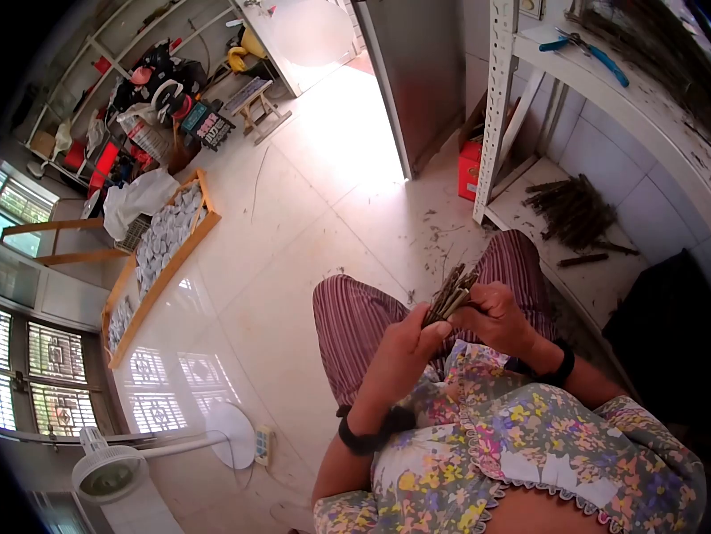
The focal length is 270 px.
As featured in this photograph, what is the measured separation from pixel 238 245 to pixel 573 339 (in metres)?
1.696

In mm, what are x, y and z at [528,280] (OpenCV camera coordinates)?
(338, 22, 458)

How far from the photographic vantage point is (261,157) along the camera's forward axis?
1.605 metres

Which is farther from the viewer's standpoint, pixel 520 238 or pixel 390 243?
pixel 390 243

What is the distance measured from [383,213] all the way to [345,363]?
2.707 ft

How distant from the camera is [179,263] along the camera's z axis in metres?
1.578

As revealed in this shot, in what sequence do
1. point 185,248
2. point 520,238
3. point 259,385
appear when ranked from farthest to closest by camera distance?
point 185,248 > point 259,385 > point 520,238

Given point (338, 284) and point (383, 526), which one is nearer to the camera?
point (383, 526)

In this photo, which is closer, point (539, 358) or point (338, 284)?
point (539, 358)

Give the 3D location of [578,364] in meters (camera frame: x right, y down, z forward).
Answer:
(0.282, 0.121, 0.245)

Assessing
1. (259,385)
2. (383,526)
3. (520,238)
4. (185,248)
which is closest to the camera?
(383,526)

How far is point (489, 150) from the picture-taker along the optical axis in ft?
2.076

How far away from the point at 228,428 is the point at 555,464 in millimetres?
1407

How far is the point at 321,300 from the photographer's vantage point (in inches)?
23.85

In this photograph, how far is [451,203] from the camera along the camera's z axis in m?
1.127

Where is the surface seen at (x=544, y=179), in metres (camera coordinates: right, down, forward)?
(0.738, -0.364, 0.857)

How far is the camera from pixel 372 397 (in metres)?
0.257

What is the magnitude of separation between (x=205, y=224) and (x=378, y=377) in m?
1.650

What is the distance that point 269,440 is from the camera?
1028 millimetres

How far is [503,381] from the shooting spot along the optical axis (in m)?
0.277

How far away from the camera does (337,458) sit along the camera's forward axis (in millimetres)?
272

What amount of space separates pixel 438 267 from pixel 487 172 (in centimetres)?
44.6

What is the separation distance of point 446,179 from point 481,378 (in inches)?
42.31
